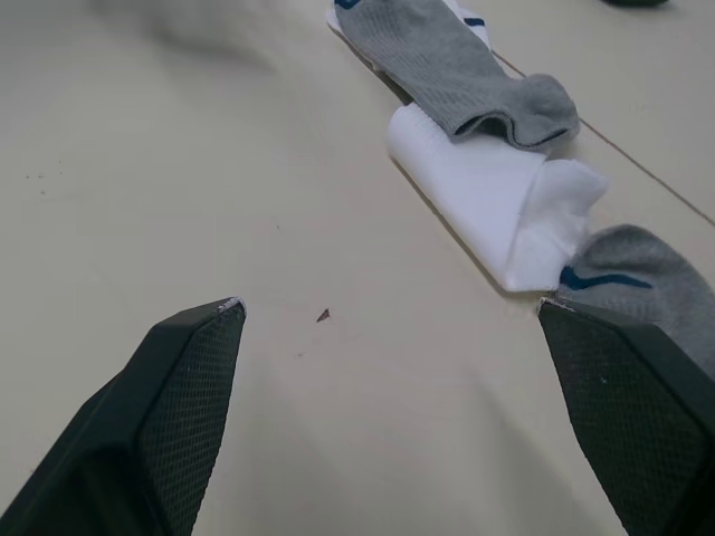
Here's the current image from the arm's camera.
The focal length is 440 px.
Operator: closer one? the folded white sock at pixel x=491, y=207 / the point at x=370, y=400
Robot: point at x=370, y=400
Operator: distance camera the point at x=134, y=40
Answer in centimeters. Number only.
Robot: 25.0
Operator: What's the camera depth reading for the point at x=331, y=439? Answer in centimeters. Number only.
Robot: 13.6
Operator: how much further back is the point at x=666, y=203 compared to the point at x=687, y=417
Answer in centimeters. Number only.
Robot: 18.0
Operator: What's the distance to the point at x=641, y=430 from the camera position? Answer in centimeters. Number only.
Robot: 6.7
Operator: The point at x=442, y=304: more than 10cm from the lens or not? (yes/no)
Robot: yes
